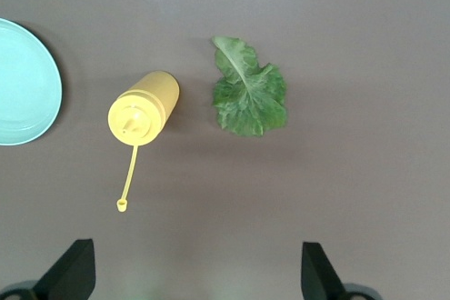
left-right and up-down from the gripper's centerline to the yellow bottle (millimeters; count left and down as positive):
(84, -40)
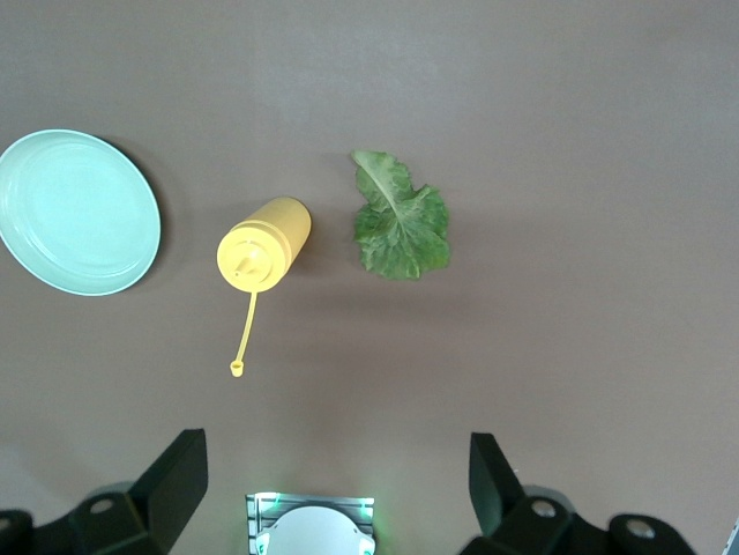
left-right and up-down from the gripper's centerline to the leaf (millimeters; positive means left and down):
(-49, -84)
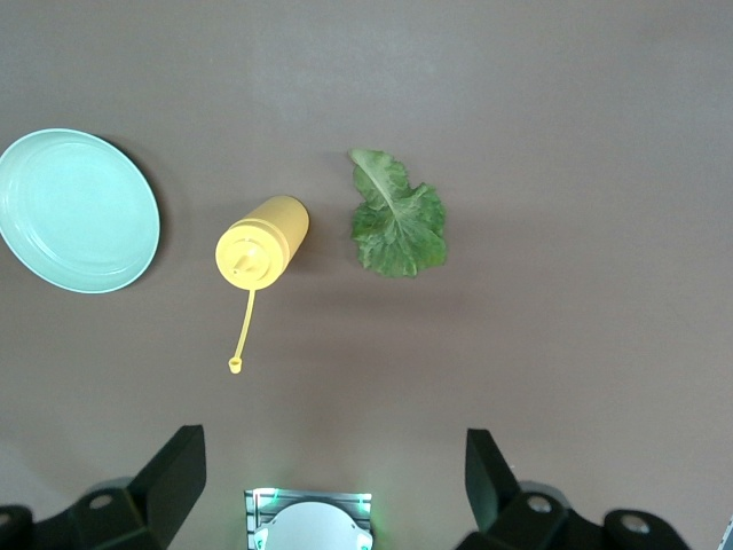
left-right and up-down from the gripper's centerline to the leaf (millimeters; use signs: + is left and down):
(-49, -81)
